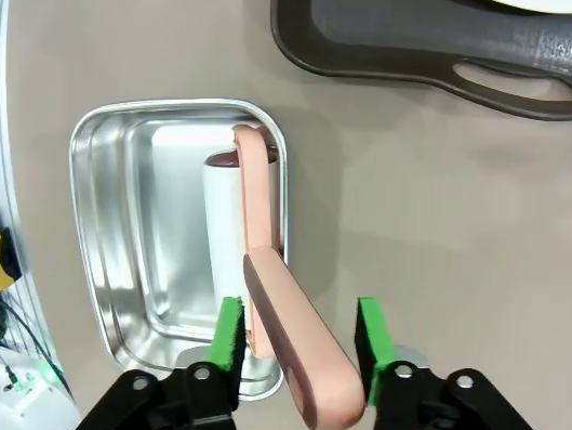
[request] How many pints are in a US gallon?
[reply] 8 pints
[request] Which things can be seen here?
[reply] There is a metal tray, a white cylinder-like object, a pinkish-copper object with a handle, a dark tray with a handle opening, some cables and a gripper with green tips.
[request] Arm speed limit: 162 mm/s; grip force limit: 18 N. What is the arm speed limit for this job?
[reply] The arm speed limit is 162 mm/s.
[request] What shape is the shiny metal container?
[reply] It is a rectangle with rounded corners.
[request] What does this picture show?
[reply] A gripper with green-tipped jaws is over a pinkish-copper handled object that rests partly in a shiny metal tray, with a dark tray nearby on a beige surface.
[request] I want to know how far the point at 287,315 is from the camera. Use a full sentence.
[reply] The camera sees the point at 287,315 at a depth of 13.6 centimeters.
